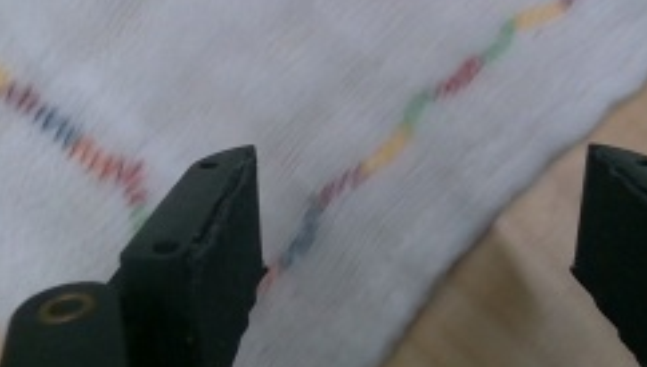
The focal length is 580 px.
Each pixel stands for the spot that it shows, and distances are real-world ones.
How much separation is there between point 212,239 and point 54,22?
0.277ft

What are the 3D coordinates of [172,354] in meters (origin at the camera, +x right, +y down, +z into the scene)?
(-0.017, 0.019, 0.070)

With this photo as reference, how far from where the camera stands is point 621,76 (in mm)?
131

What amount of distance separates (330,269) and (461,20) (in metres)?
0.066

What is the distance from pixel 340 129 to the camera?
12.5 centimetres

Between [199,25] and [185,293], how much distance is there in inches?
3.18

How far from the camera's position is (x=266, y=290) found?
0.116m

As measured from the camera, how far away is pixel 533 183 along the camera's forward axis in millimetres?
123

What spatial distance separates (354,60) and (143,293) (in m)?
0.079

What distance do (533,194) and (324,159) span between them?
0.149ft

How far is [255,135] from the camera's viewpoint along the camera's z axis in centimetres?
12.5

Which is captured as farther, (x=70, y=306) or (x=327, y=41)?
(x=327, y=41)

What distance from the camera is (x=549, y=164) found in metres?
0.124

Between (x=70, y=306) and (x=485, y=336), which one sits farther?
(x=485, y=336)

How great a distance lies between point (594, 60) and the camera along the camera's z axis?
132 mm

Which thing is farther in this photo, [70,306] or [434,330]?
[434,330]

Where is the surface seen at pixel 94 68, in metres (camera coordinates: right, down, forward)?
(-0.049, -0.025, 0.128)

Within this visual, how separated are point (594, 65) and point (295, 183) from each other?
0.248 feet

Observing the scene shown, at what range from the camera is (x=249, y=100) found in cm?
12.7

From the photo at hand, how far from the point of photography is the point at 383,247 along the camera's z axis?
0.391ft

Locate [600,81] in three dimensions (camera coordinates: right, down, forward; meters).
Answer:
(0.065, -0.024, 0.130)
